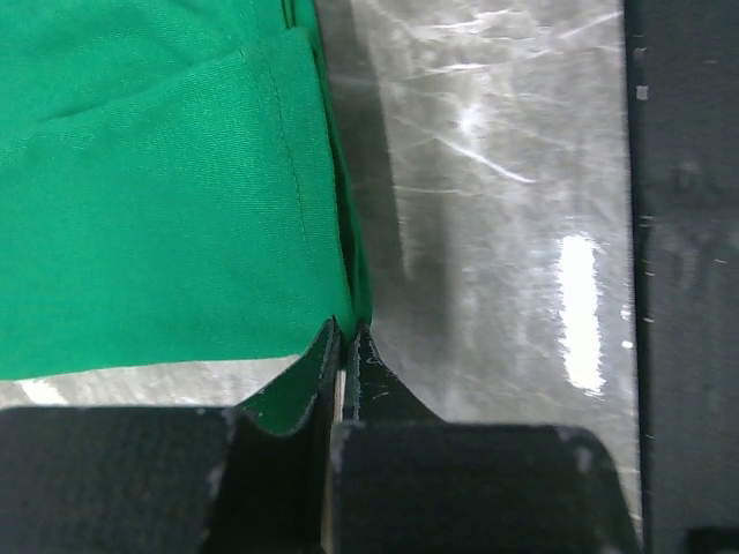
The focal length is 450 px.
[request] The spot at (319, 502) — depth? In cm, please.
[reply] About 6.2 cm.
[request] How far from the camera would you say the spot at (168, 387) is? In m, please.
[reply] Somewhere near 0.200 m.
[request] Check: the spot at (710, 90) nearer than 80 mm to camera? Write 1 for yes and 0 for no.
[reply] 0
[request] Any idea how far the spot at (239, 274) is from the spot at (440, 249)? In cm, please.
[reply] 7.9 cm
